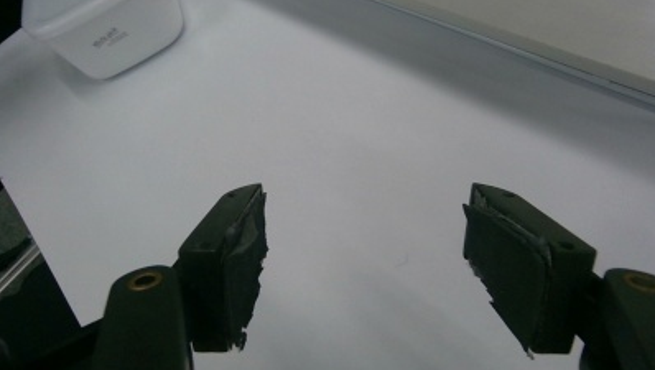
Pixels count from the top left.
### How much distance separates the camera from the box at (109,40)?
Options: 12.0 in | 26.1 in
12.0 in

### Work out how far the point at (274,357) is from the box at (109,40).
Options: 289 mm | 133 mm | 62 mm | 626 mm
289 mm

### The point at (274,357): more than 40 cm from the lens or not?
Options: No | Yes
No

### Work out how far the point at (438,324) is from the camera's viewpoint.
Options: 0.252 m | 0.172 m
0.172 m

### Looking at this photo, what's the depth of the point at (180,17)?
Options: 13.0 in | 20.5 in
13.0 in

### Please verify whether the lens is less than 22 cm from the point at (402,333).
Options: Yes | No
Yes

